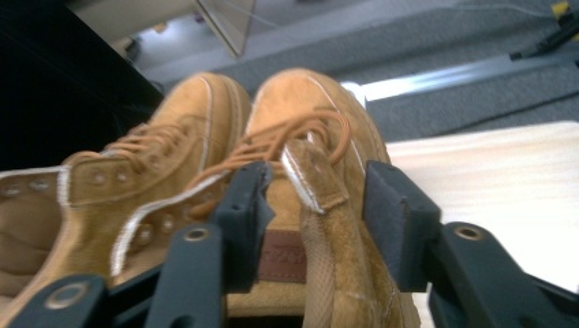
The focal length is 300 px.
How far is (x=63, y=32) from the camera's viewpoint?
1091 millimetres

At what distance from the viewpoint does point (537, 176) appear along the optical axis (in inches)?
13.40

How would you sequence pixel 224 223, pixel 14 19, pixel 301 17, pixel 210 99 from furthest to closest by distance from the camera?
pixel 301 17
pixel 14 19
pixel 210 99
pixel 224 223

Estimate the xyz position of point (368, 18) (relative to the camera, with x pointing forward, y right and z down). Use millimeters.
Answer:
(1410, 378, -694)

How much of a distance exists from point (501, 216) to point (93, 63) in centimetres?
144.0

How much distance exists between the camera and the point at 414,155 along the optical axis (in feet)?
1.328

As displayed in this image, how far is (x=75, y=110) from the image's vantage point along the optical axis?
4.069ft

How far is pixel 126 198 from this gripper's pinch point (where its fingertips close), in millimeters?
128

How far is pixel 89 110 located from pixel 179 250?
1.503 m

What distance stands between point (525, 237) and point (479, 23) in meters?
1.159

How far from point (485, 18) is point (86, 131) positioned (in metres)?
1.736

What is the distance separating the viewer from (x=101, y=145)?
139.2cm

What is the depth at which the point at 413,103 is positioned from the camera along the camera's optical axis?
1.125m

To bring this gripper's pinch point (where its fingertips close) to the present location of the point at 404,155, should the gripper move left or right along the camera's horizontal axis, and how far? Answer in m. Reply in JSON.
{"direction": "right", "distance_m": 0.152}

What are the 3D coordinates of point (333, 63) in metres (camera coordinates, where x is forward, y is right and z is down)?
(1.371, 0.209, -0.464)

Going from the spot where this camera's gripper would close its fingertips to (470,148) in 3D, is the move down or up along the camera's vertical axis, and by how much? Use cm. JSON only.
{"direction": "up", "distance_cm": 2.7}

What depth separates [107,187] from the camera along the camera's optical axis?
16.9 centimetres

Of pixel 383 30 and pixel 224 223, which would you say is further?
pixel 383 30

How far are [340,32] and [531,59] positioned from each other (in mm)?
776

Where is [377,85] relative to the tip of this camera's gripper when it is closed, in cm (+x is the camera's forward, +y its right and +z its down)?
(111.0, 35.7, -33.0)

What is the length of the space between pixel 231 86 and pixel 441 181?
285 millimetres

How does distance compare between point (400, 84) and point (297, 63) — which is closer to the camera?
point (400, 84)

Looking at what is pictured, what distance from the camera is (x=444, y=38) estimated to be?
1.194 m

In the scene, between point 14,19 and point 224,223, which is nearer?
point 224,223

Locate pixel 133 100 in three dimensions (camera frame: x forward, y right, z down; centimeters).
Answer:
(140.6, -74.1, -30.2)

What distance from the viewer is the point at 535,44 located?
0.996m

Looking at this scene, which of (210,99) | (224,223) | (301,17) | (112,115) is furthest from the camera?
(301,17)
